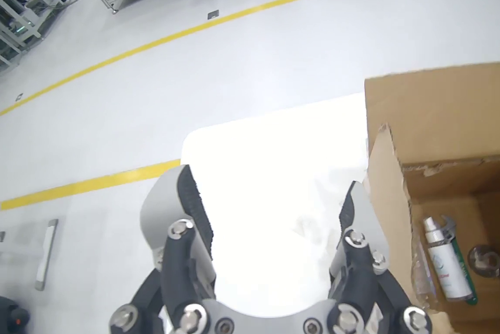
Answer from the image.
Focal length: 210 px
End to end, the bottle at 454,284 spans about 5.5 in.
A gripper closing on the bottle at 454,284 needs an opening of about 1.5 in.
Taking depth into account, the brown cardboard box at 473,135 and the bottle at 454,284 are 9.4 in apart.
The distance between the lens and the bottle at 454,284 is 12.5 in.
